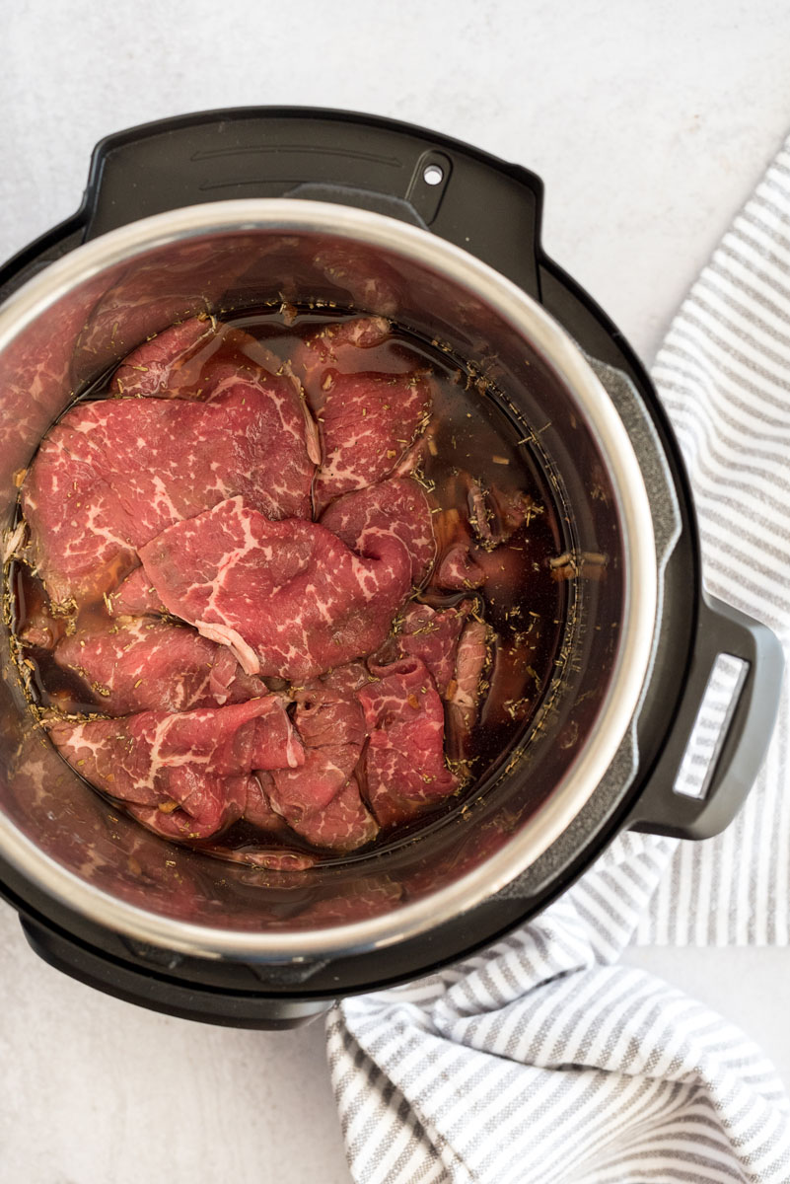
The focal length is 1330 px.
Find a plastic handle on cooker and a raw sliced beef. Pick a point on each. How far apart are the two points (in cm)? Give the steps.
Plastic handle on cooker: pixel (322, 174), depth: about 43.3 cm
Raw sliced beef: pixel (158, 475), depth: about 50.2 cm
Offset in the image plane: about 11.3 cm
Depth offset = 50.2 - 43.3 = 6.9 cm
Distance = sqrt(offset in the image plane^2 + depth offset^2) = sqrt(11.3^2 + 6.9^2) = 13.2 cm
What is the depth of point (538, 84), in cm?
53.9
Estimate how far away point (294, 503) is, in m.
0.51
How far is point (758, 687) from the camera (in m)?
0.44
